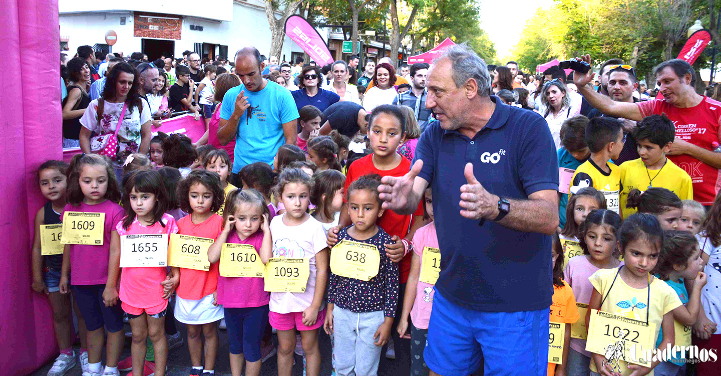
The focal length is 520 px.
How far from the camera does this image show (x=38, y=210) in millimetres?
3848

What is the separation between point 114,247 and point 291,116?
2051 millimetres

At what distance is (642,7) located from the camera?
29141 millimetres

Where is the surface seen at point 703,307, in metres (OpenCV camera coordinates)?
(2.29, 0.79, 3.46)

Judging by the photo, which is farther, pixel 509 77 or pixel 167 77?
pixel 167 77

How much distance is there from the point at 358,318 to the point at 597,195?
199cm

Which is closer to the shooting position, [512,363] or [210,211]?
[512,363]

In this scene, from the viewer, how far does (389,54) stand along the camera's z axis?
2106 inches

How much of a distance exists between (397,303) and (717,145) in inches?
120

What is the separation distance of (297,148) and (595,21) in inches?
1448

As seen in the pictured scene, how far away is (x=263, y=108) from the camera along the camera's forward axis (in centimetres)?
500

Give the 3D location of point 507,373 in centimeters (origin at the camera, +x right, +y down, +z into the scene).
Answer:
(68, 85, 239)

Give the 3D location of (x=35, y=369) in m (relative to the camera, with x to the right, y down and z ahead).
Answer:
(-2.38, 1.33, 3.80)

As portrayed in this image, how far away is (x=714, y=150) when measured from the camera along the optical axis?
4430 mm

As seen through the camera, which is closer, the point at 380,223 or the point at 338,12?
the point at 380,223

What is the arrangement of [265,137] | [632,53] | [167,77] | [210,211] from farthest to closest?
[632,53] > [167,77] > [265,137] > [210,211]

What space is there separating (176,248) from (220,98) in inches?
120

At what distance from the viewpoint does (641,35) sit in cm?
2920

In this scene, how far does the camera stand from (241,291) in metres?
3.54

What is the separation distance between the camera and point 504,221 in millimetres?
2004

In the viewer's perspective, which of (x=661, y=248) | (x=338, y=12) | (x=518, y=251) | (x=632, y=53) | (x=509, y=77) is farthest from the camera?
(x=338, y=12)

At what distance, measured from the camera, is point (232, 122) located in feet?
16.3

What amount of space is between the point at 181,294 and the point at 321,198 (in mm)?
1206
